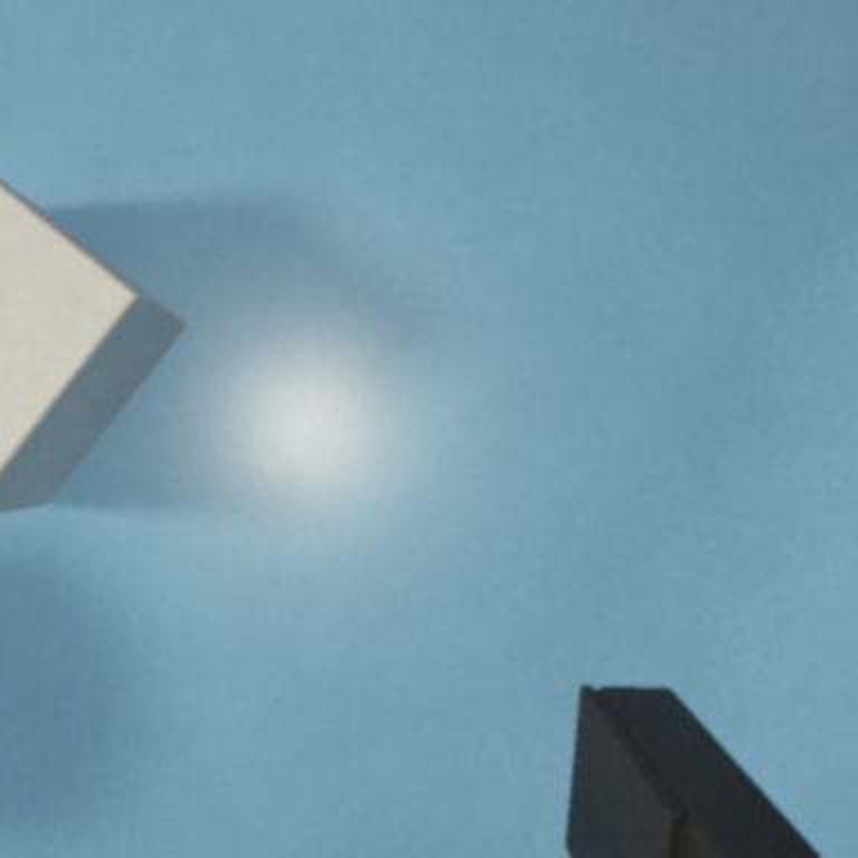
<question>Which way to point 407,765 from the tool tip, left or right?</question>
<answer>Right, that's it.</answer>
<question>Where does point 823,351 sit relative to the end effector, in its frame, along all three axes?</question>
<answer>0.159 m right, 0.035 m up and 0.154 m forward from the fingertips.</answer>
<question>Looking at the image, is point 367,749 situated on the gripper's left or right?</question>
<answer>Right, that's it.</answer>
<question>What depth does the camera see point 407,765 at?</question>
<answer>It's about 0.266 m away.</answer>
